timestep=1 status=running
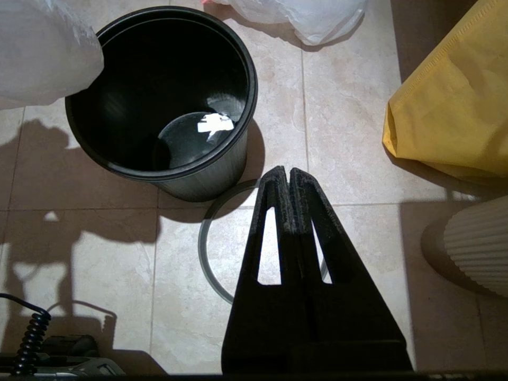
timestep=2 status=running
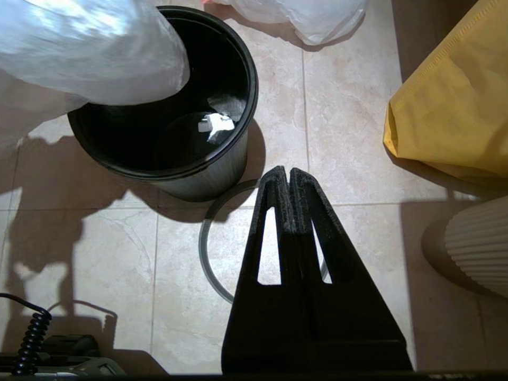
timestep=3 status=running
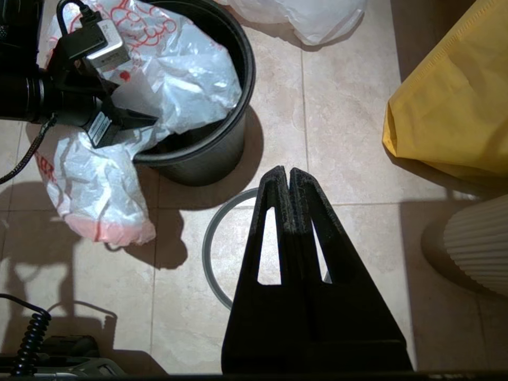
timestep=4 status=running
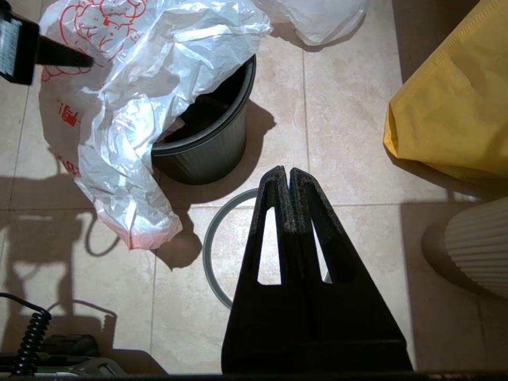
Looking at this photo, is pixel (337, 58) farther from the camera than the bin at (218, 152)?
Yes.
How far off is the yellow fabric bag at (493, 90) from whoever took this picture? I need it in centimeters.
45.4 cm.
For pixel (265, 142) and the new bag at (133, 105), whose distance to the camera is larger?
Pixel (265, 142).
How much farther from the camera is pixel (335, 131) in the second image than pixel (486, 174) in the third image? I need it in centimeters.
12.0 cm.
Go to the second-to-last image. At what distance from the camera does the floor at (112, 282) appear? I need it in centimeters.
65.5 cm.
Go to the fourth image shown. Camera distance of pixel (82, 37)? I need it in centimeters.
41.0 cm.
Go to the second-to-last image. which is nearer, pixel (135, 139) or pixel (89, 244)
Pixel (135, 139).
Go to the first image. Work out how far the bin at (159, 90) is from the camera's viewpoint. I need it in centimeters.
63.0 cm.
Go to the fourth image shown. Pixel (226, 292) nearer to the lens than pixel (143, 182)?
No.
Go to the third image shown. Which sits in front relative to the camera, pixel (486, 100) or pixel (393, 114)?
Pixel (486, 100).
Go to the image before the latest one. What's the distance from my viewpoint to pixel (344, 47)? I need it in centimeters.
75.1 cm.
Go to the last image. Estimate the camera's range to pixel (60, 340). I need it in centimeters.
55.8 cm.
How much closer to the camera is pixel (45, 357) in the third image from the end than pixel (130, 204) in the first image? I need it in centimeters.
25.4 cm.
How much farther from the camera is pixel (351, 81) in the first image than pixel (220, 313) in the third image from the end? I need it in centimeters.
9.9 cm.
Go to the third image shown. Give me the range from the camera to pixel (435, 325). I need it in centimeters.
61.3 cm.
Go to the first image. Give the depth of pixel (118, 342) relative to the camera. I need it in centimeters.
62.9 cm.
